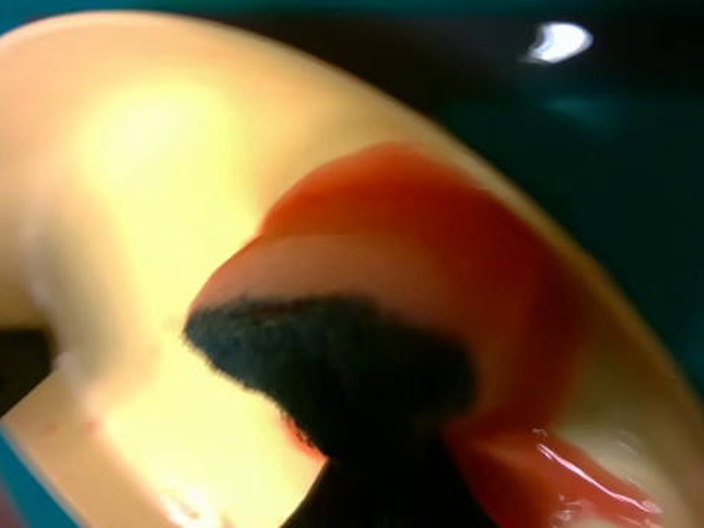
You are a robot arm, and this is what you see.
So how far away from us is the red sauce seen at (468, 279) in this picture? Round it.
About 3 inches from the camera.
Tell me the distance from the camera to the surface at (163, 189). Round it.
4 inches, roughly.
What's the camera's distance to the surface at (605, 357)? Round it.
It's roughly 3 inches from the lens.
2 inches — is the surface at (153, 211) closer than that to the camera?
No
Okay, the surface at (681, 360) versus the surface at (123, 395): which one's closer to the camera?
The surface at (681, 360) sits closer.
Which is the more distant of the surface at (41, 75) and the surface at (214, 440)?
The surface at (214, 440) lies farther out.
